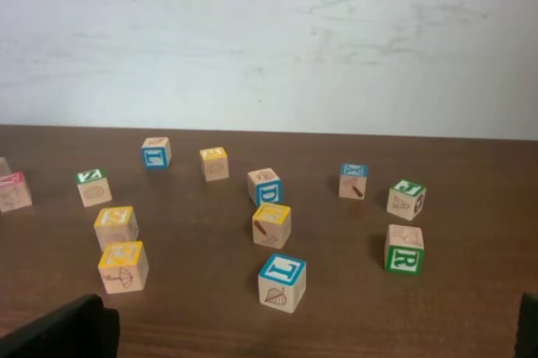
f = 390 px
> If the image were flipped so that left becomes right, which side of the blue-faced cube at (x=155, y=149) would the green-faced cube at (x=404, y=245) be on, left or right?
Left.
> In a left-right flipped copy of this picture, which side would the wooden cube at (x=124, y=265) be on relative to the green-faced cube at (x=404, y=245), right or left?
Right.
> To stretch a string straight from the camera to one object, which needs the longer string, the blue-faced cube at (x=155, y=149) or the green-faced cube at (x=404, y=245)?
The blue-faced cube.
> If detections are sorted by top-left-origin y in descending order, which comes first, the blue-faced cube at (x=155, y=149) or the green-faced cube at (x=404, y=245)?
The green-faced cube.
